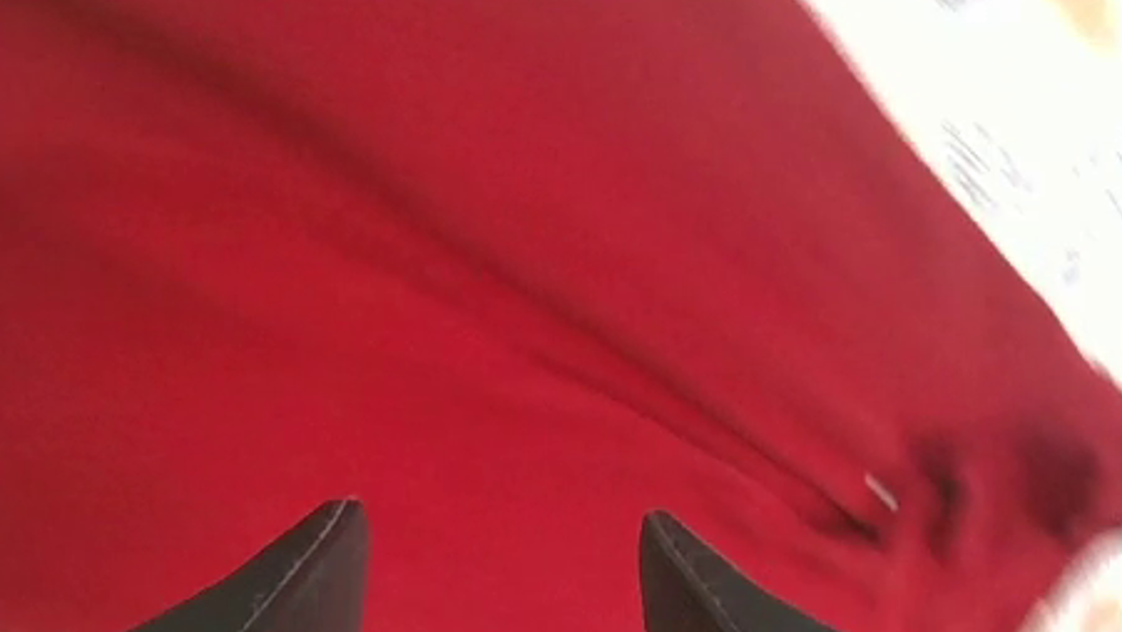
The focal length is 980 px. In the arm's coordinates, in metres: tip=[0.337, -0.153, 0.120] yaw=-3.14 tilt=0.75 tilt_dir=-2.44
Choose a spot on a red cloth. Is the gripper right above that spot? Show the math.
Red cloth: pixel (220, 165)
Going straight down, the gripper lands at: (254, 349)
Error right in the image ~ -0.003 m
Error up in the image ~ 0.041 m
Image right, in the arm's axes = (cos(yaw), sin(yaw)) = (cos(-3.14), sin(-3.14)) = (-1.000, -0.002)
Image up, in the arm's axes = (-sin(yaw), cos(yaw)) = (0.002, -1.000)
Move = error right * image right + error up * image up = -0.003 * (-1.000, -0.002) + 0.041 * (0.002, -1.000) = (0.003, -0.041) m
Goal = tip + move = (0.337, -0.153) + (0.003, -0.041) = (0.340, -0.194) m
Distance to move = sqrt(0.003**2 + (-0.041)**2) = 0.041 m
Lined up (within 0.02 m)? 0.041 >= 0.02, so no
